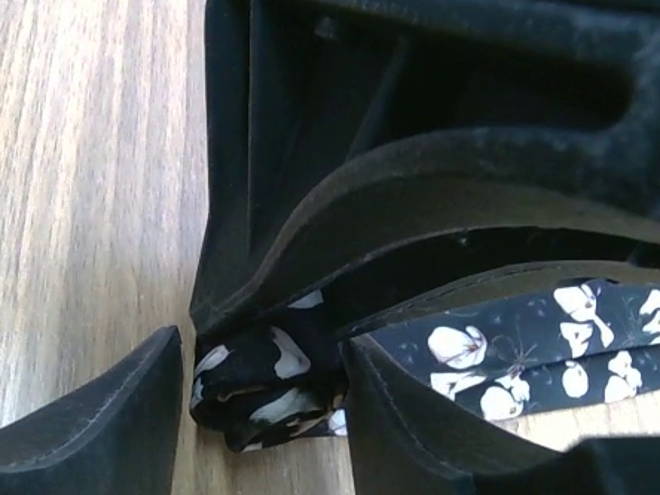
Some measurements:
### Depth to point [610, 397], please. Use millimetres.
About 211 mm from the camera.

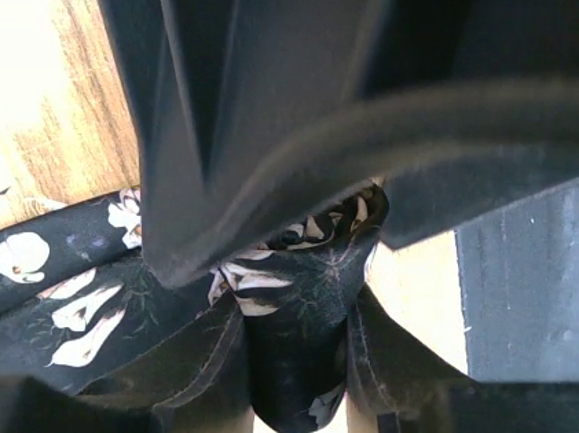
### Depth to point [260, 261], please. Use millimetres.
About 102 mm from the camera.

